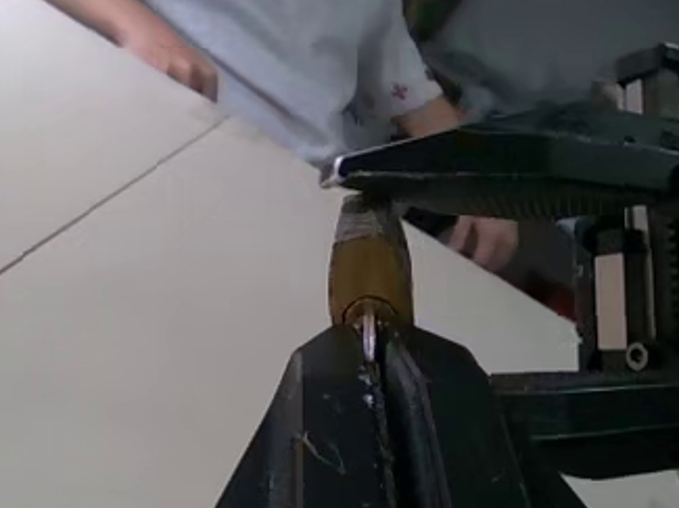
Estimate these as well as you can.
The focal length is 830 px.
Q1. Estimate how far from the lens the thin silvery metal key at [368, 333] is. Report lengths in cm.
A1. 9.8 cm

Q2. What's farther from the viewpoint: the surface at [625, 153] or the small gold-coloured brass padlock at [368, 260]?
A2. the surface at [625, 153]

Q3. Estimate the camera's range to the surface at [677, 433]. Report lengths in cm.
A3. 12.7 cm

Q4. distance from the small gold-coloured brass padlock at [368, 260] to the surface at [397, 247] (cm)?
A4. 0.6 cm

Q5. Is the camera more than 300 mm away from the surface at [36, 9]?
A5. yes

